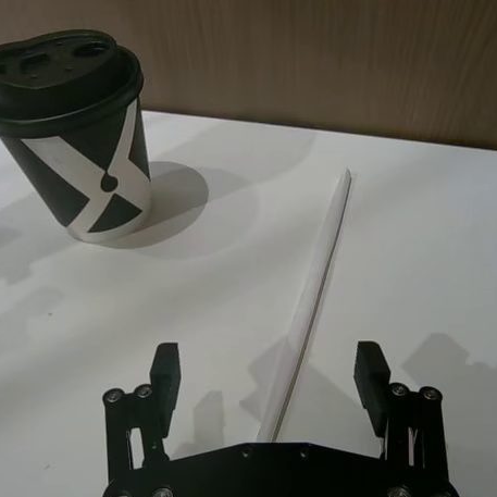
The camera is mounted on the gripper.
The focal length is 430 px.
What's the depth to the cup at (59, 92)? approx. 20.4 cm
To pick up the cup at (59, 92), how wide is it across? approx. 7.3 cm
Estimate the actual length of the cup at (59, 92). approx. 11.5 cm
